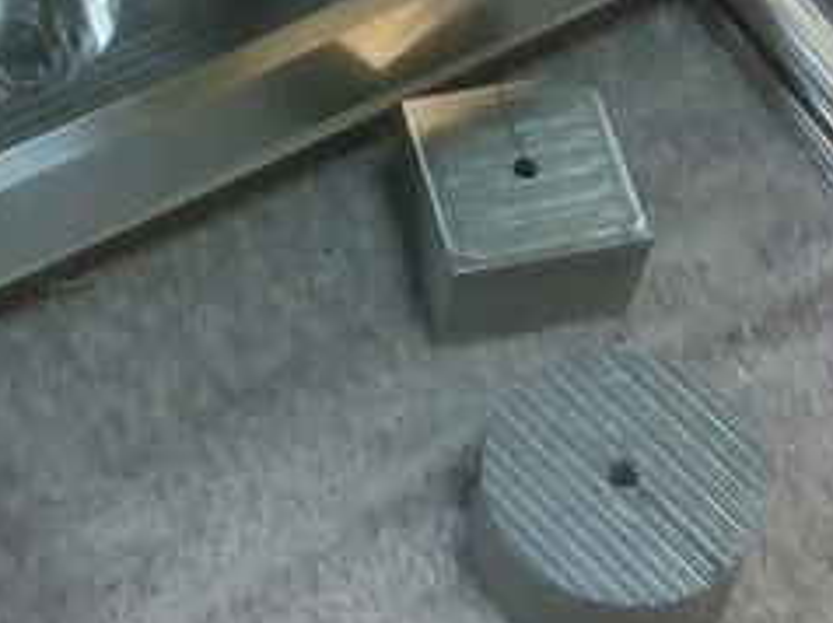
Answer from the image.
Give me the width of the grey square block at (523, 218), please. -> Best guess: 4.4 centimeters.
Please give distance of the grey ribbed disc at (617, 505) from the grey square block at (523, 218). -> Straight line: 5.8 centimeters.
